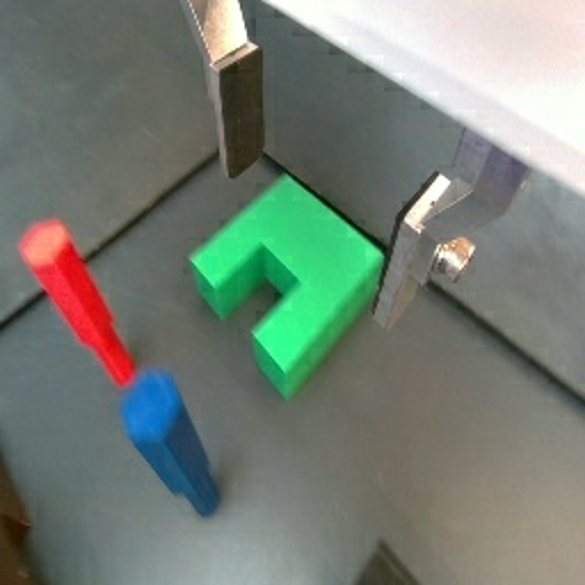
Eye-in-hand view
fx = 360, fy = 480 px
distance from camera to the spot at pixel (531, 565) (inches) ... 7.5
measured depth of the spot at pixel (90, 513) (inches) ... 8.3
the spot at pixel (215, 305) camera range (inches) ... 10.4
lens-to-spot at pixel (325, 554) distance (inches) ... 7.7
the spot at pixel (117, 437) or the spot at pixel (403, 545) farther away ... spot at pixel (117, 437)
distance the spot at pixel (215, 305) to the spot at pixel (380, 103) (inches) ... 7.2
